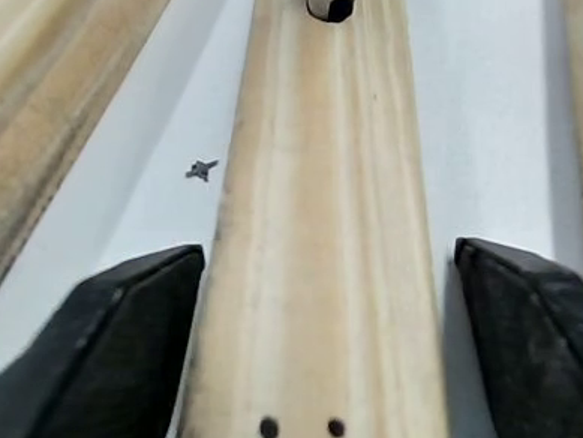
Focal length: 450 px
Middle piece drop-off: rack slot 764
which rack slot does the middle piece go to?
It goes to rack slot 764.
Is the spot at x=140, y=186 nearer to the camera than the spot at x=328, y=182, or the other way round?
spot at x=328, y=182
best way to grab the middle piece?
Close the fingers evenly on its long sides
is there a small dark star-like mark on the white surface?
Yes, there's one to the left of the middle piece.
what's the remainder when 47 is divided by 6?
5
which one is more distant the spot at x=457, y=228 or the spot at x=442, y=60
spot at x=442, y=60
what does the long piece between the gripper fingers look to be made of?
It looks like wood, with light grain running along its length.
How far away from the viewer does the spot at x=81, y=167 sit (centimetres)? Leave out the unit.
12.9
